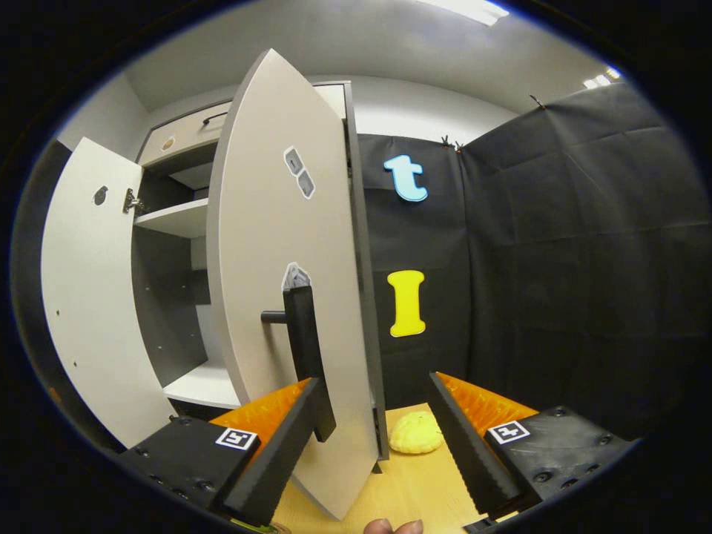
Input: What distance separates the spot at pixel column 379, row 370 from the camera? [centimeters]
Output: 36.1 centimeters
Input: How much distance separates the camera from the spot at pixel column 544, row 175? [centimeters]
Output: 62.2 centimeters
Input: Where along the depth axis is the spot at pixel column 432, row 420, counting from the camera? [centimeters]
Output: 52.2 centimeters
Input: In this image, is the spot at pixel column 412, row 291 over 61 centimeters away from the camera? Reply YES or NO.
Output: YES
